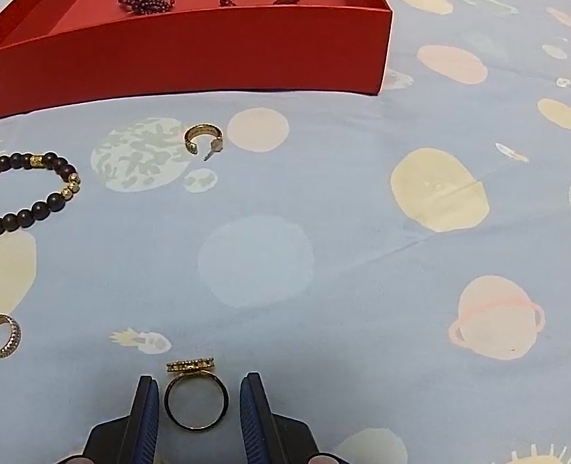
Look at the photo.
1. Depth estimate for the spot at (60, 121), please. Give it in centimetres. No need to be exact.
The depth is 20 centimetres.
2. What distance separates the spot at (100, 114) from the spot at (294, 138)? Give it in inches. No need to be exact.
Roughly 4 inches.
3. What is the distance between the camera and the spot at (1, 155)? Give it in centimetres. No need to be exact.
Close to 19 centimetres.
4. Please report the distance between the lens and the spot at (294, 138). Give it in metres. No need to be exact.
I'd say 0.19 metres.
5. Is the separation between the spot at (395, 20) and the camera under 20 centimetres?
nope
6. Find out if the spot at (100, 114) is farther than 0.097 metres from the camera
yep
